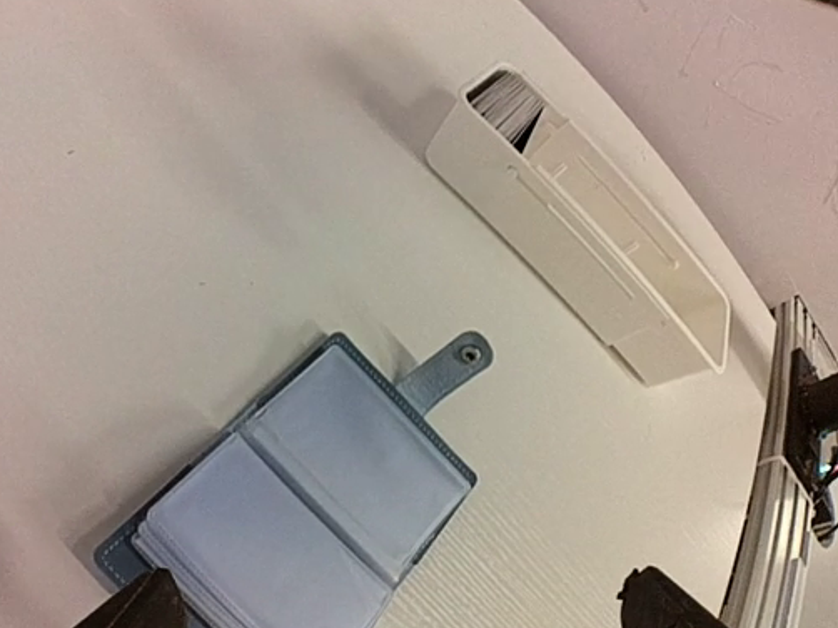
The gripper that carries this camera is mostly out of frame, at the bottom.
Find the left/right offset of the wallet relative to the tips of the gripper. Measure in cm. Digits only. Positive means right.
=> -4.4
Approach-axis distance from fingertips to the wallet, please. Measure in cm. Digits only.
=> 9.6
